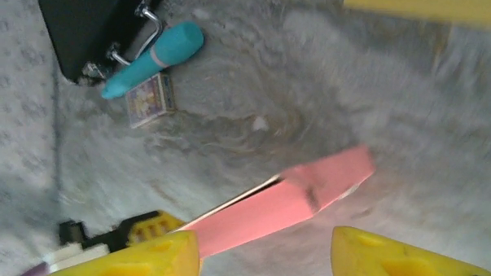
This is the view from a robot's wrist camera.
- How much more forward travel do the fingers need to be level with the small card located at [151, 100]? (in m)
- Approximately 0.365 m.
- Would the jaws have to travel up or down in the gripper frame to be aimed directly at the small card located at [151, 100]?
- Down.
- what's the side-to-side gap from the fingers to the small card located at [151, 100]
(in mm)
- Left: 161 mm.
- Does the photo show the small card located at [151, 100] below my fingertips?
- No.
